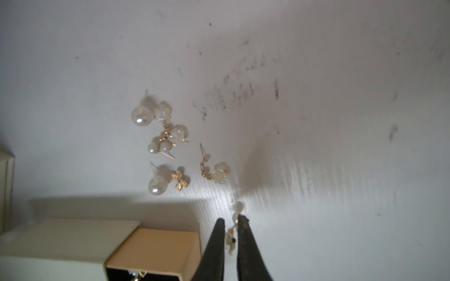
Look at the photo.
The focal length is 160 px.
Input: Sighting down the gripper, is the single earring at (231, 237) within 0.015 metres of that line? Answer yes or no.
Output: no
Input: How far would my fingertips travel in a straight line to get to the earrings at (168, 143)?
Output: 0.066 metres
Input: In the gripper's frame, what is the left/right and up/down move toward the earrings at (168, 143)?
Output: 0.042 metres to the left, then 0.035 metres up
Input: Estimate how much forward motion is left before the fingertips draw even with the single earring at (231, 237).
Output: 0.016 metres
